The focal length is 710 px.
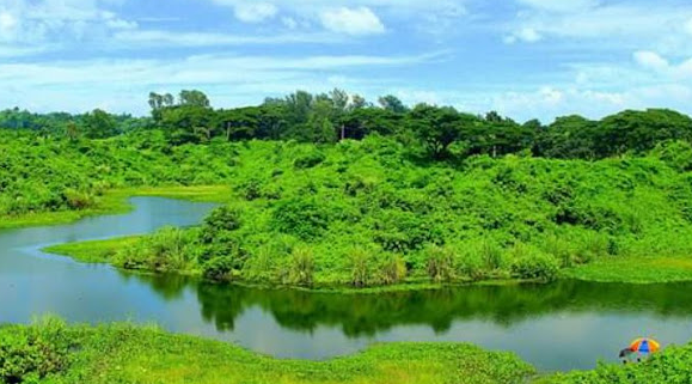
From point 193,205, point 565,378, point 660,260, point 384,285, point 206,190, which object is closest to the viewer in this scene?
point 565,378

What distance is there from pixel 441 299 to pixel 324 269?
5624 millimetres

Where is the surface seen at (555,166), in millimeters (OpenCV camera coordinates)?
(14503, -1739, 49189)

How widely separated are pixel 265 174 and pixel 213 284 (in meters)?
38.2

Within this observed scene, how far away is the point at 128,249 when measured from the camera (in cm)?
3512

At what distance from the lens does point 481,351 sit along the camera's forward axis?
73.9 ft

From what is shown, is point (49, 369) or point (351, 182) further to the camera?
point (351, 182)

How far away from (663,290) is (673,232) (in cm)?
1122

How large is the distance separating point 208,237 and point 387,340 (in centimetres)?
1339

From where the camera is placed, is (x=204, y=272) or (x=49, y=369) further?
(x=204, y=272)

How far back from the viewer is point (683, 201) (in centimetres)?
4540

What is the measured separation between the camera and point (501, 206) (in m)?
39.8

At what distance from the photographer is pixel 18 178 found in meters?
56.0

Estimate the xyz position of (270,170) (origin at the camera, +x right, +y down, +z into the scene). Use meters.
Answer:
(-7.48, -2.14, 70.70)

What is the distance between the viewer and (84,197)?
5468 cm

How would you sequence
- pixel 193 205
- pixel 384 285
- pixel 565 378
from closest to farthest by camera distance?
pixel 565 378 < pixel 384 285 < pixel 193 205

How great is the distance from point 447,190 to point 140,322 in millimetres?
21036

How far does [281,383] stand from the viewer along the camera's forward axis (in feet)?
64.0

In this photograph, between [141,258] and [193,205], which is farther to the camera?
[193,205]

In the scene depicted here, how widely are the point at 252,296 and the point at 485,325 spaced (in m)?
9.81

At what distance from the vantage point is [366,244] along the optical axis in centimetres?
3344

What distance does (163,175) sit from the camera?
78298mm

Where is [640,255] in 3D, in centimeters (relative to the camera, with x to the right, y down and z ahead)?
(1580, 340, 3804)
